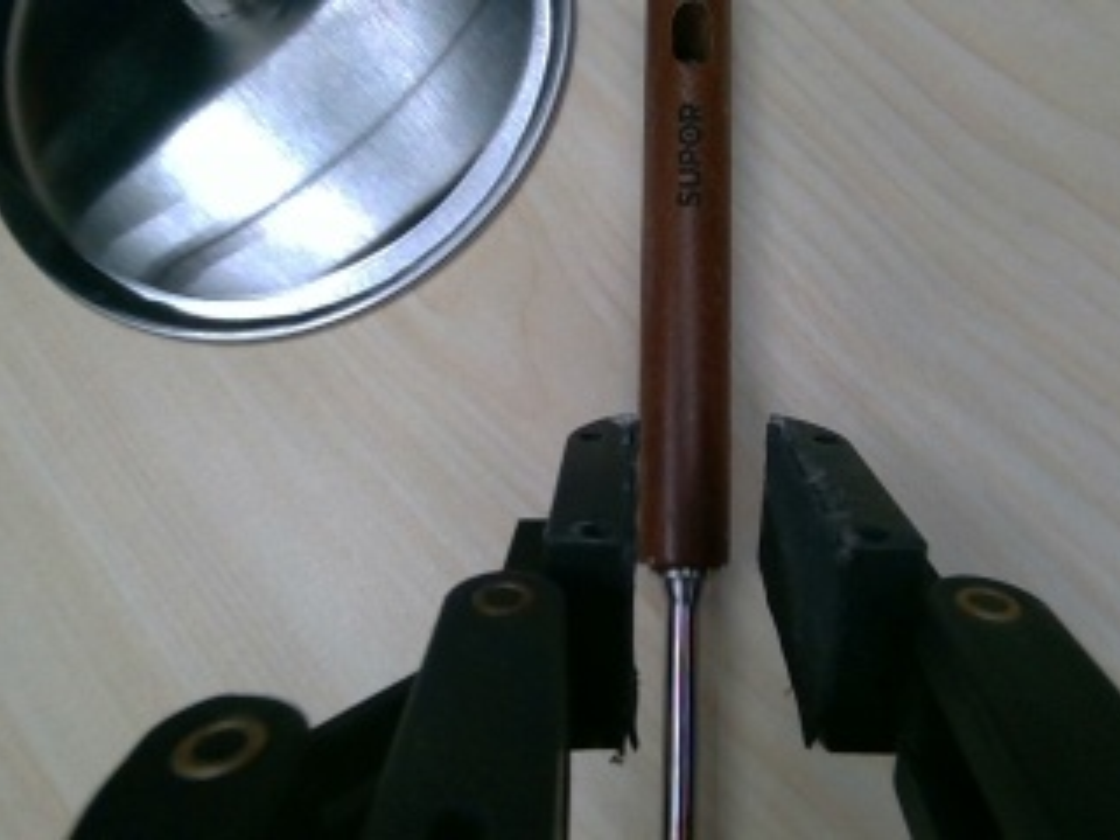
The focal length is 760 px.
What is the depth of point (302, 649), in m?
0.16
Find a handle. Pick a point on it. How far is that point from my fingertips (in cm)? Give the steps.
Where the fingertips would meet: at (685, 463), depth ≈ 11.2 cm
Handle: at (684, 278), depth ≈ 13.7 cm
Ahead = object depth - fingertip depth = 13.7 - 11.2 = 2.5 cm
Right of the fingertips ≈ 0.2 cm
Down from the fingertips ≈ -3.2 cm
Distance = sqrt(ahead^2 + right^2 + down^2) = sqrt(2.5^2 + 0.2^2 + (-3.2)^2) = 4.1 cm
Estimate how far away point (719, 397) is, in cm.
13.4
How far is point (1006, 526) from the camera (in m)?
0.15
